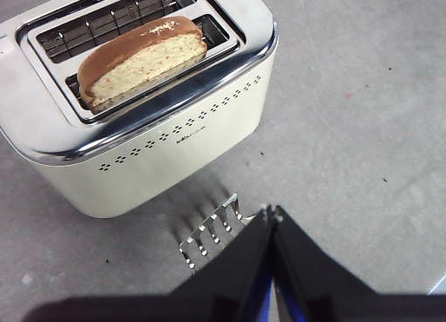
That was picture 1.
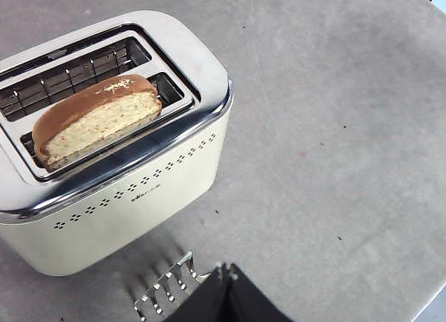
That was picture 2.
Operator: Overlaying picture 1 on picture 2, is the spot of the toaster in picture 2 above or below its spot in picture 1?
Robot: below
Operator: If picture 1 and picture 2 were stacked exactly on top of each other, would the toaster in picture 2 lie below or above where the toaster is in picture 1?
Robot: below
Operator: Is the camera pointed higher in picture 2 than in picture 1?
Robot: yes
